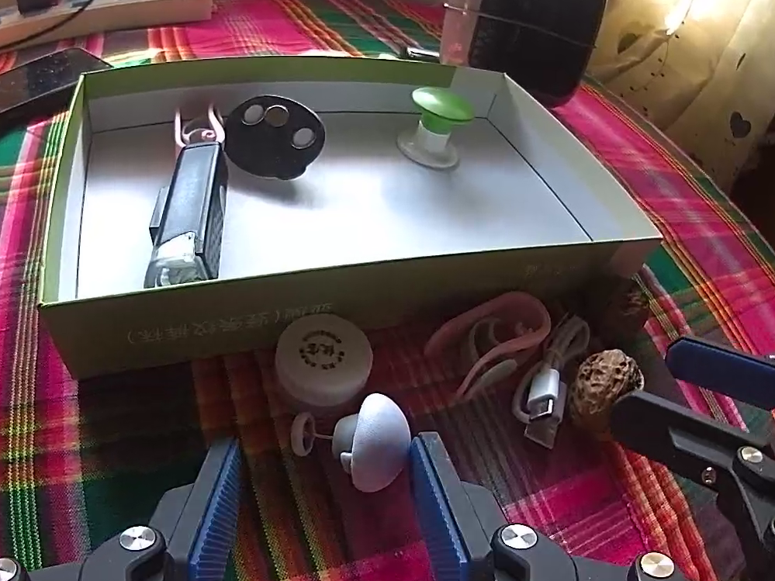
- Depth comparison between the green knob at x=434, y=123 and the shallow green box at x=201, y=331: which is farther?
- The green knob.
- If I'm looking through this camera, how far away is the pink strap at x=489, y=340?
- 15.0 cm.
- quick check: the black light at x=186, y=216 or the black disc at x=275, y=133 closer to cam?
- The black light.
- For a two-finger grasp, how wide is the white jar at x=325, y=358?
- 2.6 cm.
